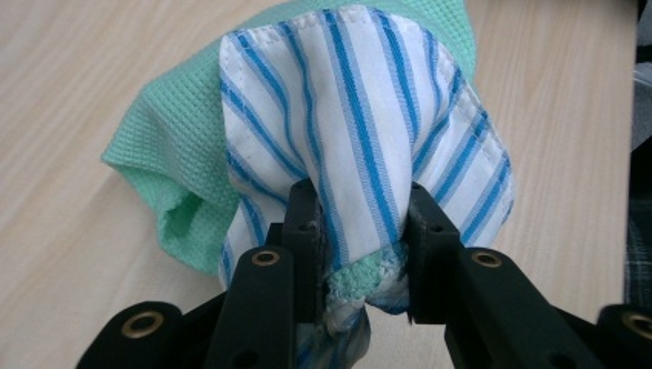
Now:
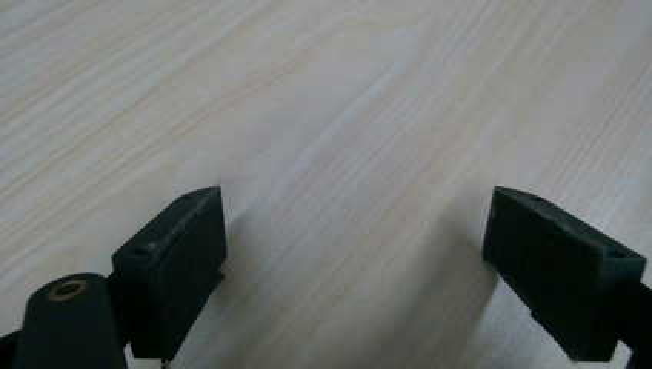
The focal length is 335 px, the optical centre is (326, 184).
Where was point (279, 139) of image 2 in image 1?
[90, 297]
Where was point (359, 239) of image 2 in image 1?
hidden
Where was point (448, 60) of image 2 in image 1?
hidden
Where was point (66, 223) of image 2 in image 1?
out of view
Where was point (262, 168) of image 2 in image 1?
[81, 328]
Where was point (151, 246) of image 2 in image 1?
on the gripper
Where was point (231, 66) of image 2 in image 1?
[30, 245]
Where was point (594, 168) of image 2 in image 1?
hidden
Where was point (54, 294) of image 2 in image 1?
on the gripper
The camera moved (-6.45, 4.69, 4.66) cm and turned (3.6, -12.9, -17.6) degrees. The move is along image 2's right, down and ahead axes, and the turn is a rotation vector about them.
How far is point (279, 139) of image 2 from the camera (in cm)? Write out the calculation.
Same point in image 1: (90, 297)
Lens distortion: small
With the camera's turn undone = (90, 297) rotated by (-3.6, 12.9, 17.6) degrees = (163, 247)
Parallax in x = 163 - 279 = -116 px
Pixels from centre = 163 - 326 = -163 px
Depth = (focal length * move right - pixels from centre * move ahead) / parallax = (335 * (-6.45) - (-163) * 4.66) / (-116) = (-2160.75 - (-759.58)) / (-116) = -1401.17 / (-116) = 12.1 cm
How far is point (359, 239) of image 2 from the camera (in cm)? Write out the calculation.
Same point in image 1: hidden, so can't triangulate
Depth by eye ≈ 10.5 cm
